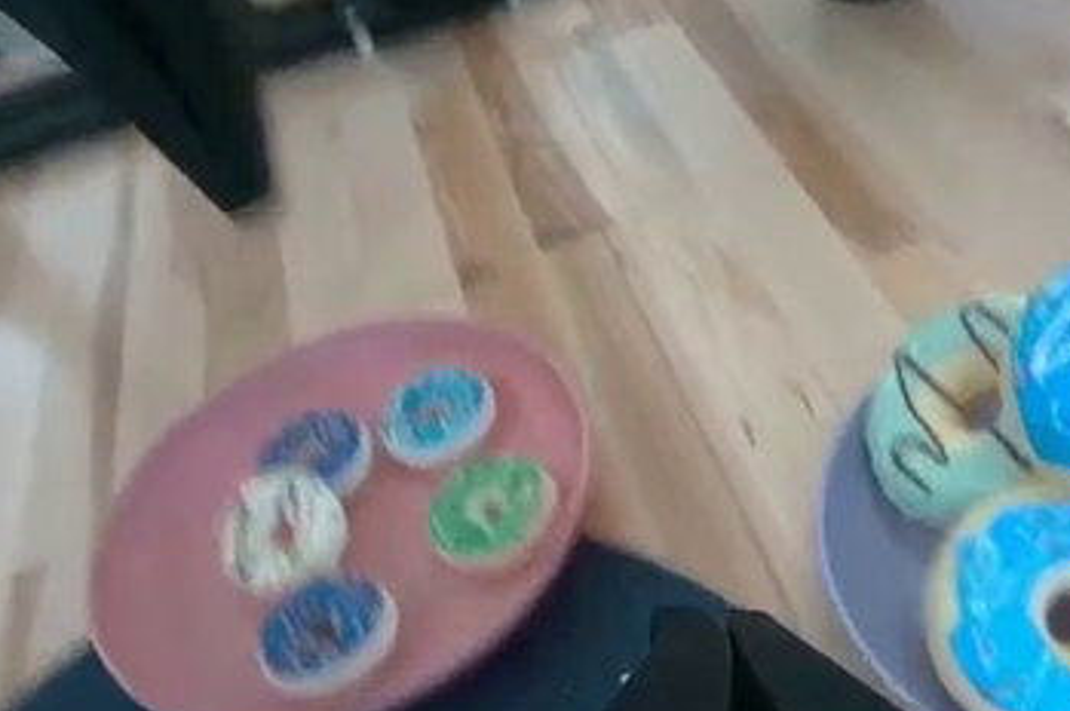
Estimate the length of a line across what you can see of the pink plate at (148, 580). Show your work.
Actual size ≈ 19.5 cm
Edge pixels: (118, 680), (567, 381)
Apparent size = √((567 - 118)² + (680 - 381)²) = 539 px
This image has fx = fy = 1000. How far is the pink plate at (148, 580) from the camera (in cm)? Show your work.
Depth = focal length × actual size / apparent size = 1000 × 19.5 / 539 = 36.2 cm
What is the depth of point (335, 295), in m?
0.510
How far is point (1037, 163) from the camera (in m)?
0.468
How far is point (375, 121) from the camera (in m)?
0.614
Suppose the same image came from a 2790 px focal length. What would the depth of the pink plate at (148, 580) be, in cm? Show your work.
Depth = focal length × actual size / apparent size = 2790 × 19.5 / 539 = 100.9 cm
